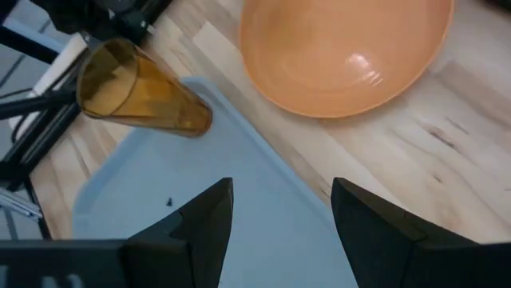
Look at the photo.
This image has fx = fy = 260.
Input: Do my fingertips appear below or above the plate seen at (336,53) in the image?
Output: below
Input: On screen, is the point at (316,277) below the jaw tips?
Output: yes
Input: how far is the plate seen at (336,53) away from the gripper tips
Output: 297 millimeters
